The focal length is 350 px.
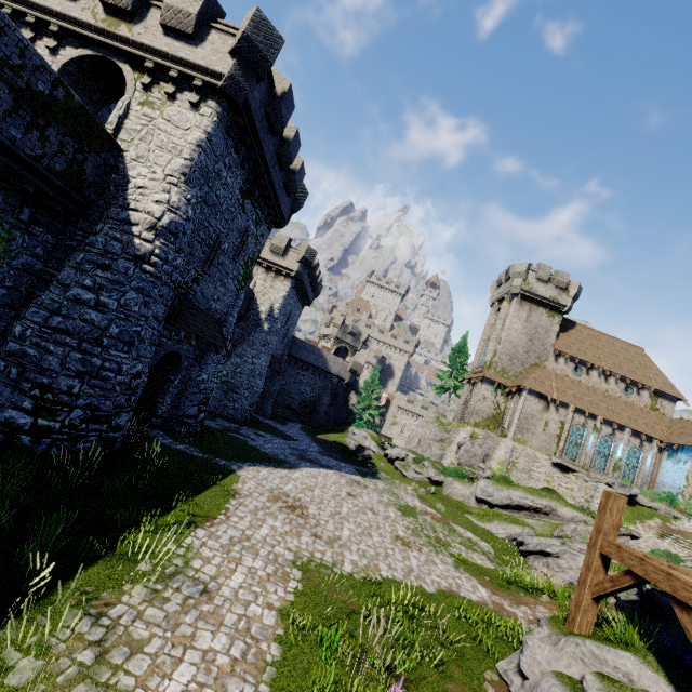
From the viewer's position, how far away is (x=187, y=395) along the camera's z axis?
63.1 ft

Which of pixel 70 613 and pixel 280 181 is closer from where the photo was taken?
pixel 70 613

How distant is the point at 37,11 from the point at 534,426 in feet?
143

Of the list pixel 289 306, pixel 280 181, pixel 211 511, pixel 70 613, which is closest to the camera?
pixel 70 613

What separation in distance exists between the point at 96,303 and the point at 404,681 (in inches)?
512

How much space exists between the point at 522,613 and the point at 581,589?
19.5 ft

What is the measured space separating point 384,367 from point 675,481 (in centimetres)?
4688

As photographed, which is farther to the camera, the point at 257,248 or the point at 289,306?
the point at 289,306

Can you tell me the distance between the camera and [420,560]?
44.2ft

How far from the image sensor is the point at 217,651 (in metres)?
5.81

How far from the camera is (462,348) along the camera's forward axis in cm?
5012

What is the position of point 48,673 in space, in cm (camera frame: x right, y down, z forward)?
(-370, 407, 430)

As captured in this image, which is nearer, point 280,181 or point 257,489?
point 257,489

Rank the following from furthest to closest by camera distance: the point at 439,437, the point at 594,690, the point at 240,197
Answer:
1. the point at 439,437
2. the point at 240,197
3. the point at 594,690

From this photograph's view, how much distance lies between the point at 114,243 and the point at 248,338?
20281 millimetres

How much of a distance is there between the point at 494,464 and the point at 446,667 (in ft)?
95.5

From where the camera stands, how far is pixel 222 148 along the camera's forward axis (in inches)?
554

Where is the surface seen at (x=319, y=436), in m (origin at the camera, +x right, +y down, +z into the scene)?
(-3.05, 10.40, 39.88)

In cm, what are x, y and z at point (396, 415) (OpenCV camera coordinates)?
(983, 1363, 6762)

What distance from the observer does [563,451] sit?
115 ft

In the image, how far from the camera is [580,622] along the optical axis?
25.0 ft

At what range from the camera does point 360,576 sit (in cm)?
1025

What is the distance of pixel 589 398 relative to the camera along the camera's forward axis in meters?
36.5
